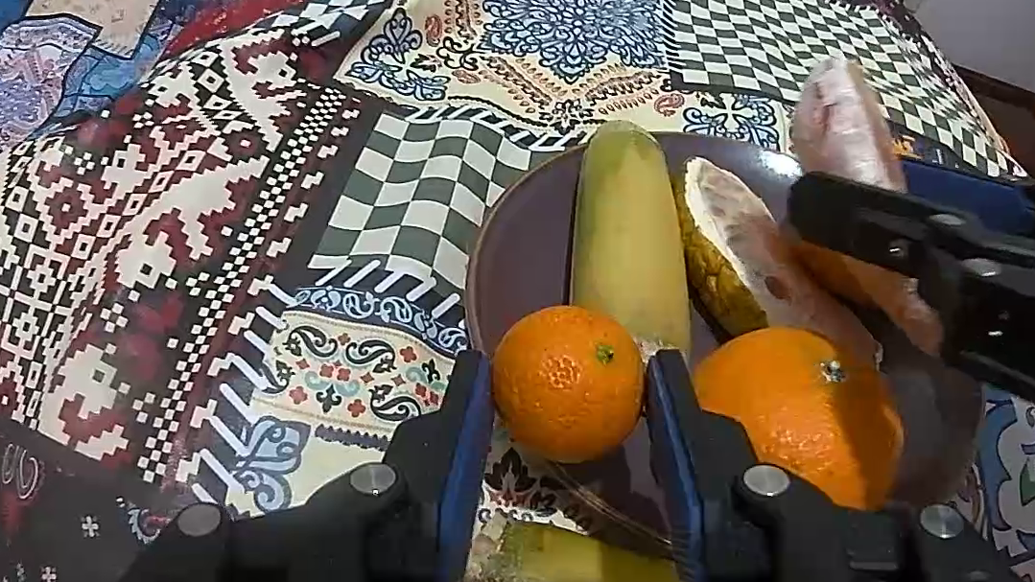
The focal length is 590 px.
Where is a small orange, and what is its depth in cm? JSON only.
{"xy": [568, 384], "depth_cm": 10.9}
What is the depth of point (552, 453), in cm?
11.0
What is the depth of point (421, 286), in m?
0.181
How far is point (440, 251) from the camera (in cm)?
19.4
